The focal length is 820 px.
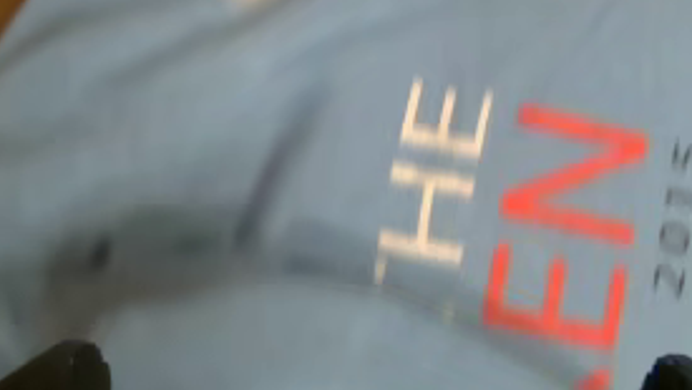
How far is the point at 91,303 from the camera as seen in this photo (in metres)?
0.28

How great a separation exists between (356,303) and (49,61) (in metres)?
0.14

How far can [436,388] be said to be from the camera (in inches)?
12.18

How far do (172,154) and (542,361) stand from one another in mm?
158

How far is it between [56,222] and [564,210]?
0.18 meters

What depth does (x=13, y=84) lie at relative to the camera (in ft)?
0.90

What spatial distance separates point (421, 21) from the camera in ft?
0.98

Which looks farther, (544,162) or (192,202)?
(544,162)

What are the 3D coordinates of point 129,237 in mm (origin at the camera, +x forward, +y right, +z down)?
(285, -73, 14)

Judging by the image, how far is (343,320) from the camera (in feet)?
0.99

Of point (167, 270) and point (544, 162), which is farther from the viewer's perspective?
point (544, 162)

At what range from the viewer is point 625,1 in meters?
0.31

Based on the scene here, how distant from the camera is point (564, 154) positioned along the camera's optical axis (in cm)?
31.2

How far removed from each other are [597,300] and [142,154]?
0.588 ft

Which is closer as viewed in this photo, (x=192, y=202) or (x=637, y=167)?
(x=192, y=202)

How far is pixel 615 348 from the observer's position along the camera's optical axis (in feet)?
1.05

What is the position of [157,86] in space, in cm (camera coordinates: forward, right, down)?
(28.3, -6.5, -3.8)

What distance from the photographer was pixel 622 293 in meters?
0.32

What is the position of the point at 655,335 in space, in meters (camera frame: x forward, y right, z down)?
(0.324, 0.122, 0.055)

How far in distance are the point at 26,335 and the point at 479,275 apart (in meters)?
0.16

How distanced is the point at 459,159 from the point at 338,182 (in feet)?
0.15
